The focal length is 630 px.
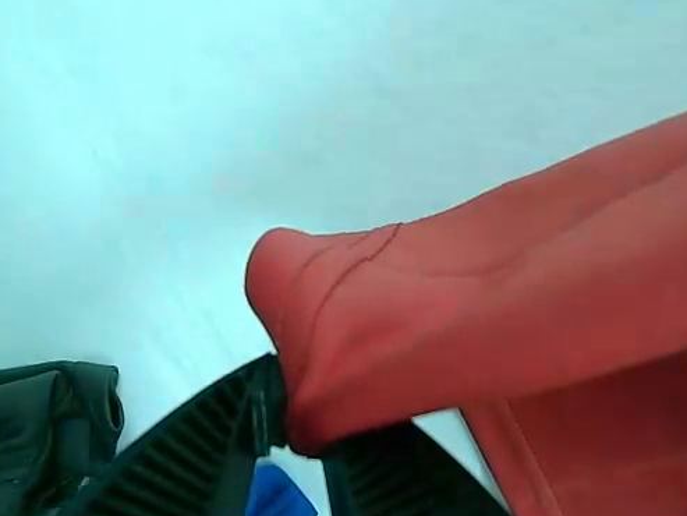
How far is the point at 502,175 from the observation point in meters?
0.239

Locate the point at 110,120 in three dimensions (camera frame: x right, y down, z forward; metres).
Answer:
(-0.095, -0.056, 0.258)

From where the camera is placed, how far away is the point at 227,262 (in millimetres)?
257

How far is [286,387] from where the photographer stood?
126 millimetres

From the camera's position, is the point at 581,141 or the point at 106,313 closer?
the point at 581,141

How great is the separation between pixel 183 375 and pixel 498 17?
18.8 cm

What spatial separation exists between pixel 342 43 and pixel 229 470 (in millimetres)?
184

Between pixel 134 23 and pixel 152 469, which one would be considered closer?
pixel 152 469

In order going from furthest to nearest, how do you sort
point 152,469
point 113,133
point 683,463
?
1. point 113,133
2. point 683,463
3. point 152,469

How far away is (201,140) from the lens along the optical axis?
0.253 m

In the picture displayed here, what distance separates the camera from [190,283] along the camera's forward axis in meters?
0.261

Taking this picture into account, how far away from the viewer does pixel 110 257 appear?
0.264 metres

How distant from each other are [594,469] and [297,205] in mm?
148

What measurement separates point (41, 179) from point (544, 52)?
207 millimetres

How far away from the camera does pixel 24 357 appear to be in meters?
0.276

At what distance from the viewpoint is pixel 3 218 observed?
0.884 feet

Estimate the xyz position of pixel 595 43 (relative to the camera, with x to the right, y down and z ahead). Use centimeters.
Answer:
(8.9, -7.6, 23.1)

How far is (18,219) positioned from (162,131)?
76 millimetres

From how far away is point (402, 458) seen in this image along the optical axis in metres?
0.101

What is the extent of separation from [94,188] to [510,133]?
0.553 feet

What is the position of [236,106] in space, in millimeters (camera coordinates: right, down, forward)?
(-42, -60, 250)

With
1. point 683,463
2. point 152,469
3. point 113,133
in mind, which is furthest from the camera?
point 113,133

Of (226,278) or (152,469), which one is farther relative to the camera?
(226,278)
